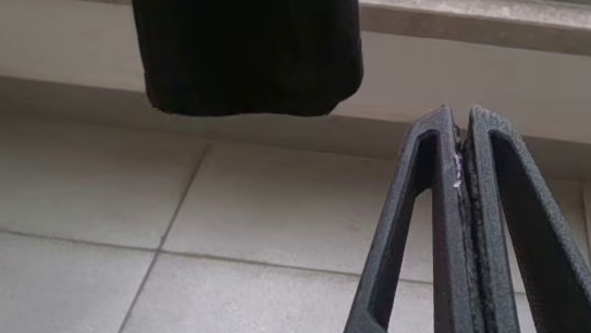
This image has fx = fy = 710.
Measured from the camera, the point at (422, 15) is 0.918 m away.
The distance between the lens and the point at (527, 48) is 0.915 m.
Measured from the camera, the point at (464, 7) is 0.917 m away.
